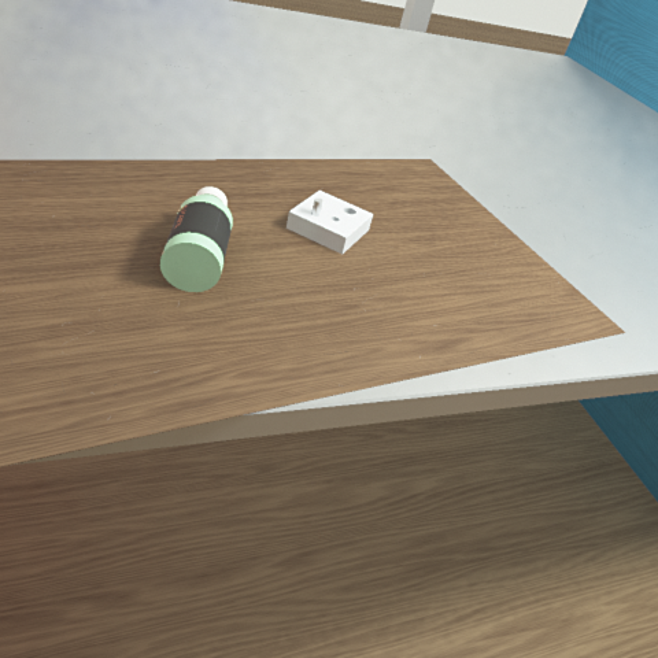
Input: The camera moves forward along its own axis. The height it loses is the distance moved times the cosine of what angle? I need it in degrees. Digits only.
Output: 51
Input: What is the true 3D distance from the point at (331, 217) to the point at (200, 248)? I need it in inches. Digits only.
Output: 7.0
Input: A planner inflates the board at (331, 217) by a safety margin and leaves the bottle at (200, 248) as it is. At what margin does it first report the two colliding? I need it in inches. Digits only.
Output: 2.5
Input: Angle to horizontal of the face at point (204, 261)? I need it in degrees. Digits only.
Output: 90
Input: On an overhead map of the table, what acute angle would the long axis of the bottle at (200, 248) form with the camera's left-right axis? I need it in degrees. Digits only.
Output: 90
